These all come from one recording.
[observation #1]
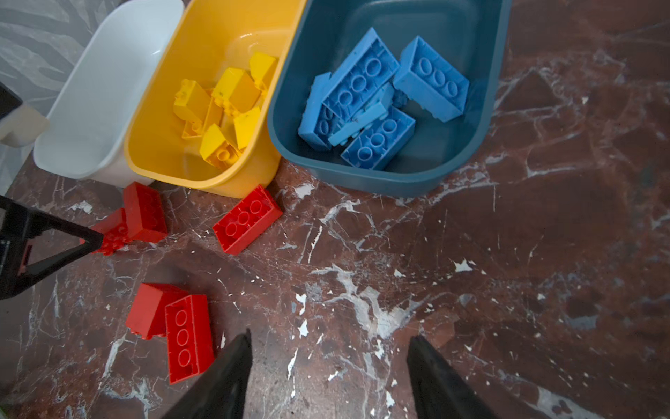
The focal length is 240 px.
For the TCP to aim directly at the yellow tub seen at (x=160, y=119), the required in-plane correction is 188 millimeters to the left and 53 millimeters up.
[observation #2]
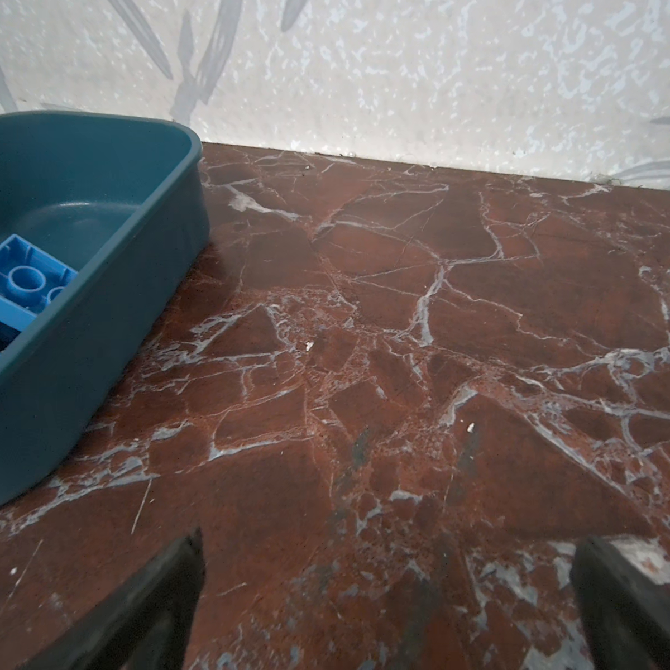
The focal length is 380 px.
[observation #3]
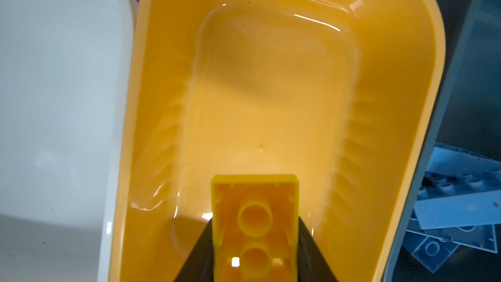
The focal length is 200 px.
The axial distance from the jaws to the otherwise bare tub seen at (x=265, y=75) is 101 millimeters.
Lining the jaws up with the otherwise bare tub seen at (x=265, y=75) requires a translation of 10 millimeters to the right and 40 millimeters up.
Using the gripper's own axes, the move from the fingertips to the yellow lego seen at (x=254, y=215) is 0 millimeters to the right, 25 millimeters up and 12 millimeters back.
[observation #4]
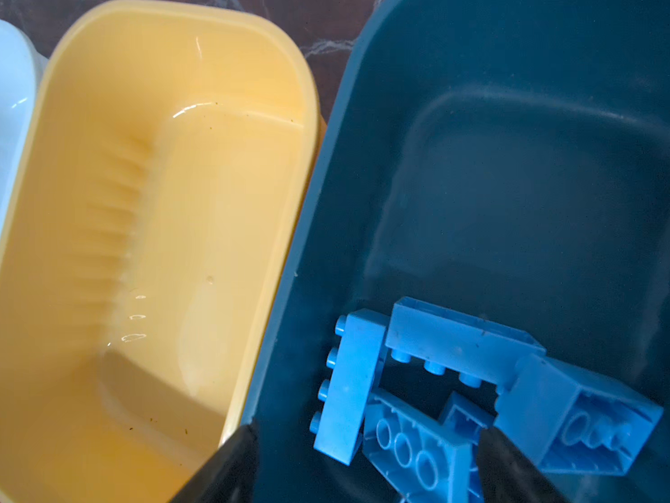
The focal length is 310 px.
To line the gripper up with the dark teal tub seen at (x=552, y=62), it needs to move 84 millimeters to the right.
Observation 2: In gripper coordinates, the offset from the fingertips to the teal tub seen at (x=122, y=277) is 121 millimeters to the left, 30 millimeters up and 111 millimeters forward.
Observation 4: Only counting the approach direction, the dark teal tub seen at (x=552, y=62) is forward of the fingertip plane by 94 millimeters.
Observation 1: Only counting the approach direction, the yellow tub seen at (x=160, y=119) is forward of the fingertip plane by 229 millimeters.
